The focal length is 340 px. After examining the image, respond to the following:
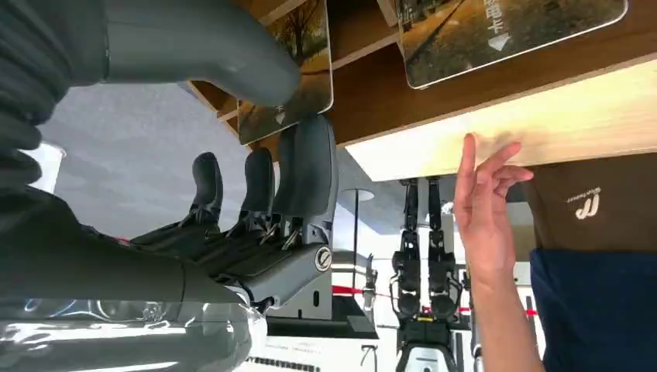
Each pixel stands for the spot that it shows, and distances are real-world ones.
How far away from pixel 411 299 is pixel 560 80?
6.265ft

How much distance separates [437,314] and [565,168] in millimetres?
1530

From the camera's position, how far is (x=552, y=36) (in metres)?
0.082

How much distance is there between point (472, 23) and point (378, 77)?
0.188ft

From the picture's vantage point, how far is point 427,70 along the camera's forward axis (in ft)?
0.326

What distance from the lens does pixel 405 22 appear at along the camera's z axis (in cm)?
10.4

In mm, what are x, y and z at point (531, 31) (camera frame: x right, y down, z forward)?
(51, -40, 84)

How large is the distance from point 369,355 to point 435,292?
50.0cm

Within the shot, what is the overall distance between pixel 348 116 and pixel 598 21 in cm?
9.0

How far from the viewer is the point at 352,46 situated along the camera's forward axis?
11.7 cm

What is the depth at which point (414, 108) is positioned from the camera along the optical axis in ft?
0.418

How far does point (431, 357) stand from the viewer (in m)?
1.654

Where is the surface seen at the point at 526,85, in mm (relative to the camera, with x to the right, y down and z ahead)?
(62, -32, 104)

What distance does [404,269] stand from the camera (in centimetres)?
193.6

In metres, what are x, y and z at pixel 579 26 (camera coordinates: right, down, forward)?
(0.060, -0.038, 0.079)

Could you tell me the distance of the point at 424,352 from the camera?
5.493 feet

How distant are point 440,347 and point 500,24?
186.9 centimetres

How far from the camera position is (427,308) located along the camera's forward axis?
1.852m
